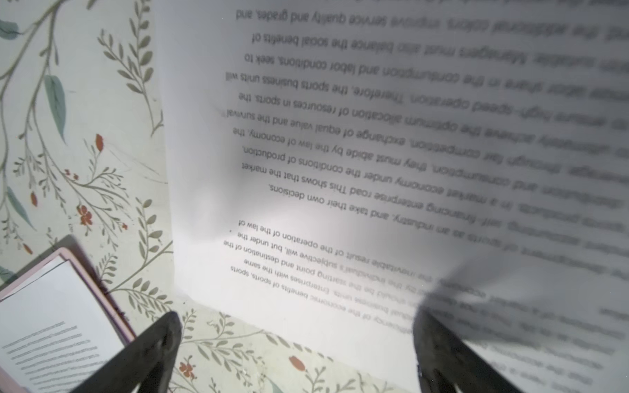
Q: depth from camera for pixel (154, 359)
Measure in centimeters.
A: 7.3 centimeters.
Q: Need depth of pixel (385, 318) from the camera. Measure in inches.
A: 4.0 inches.
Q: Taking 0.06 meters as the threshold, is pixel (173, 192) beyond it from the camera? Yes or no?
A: Yes.
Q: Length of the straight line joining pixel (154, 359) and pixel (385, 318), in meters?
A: 0.086 meters.
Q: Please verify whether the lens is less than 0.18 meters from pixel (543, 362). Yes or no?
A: Yes.
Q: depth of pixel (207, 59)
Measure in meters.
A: 0.087 meters.
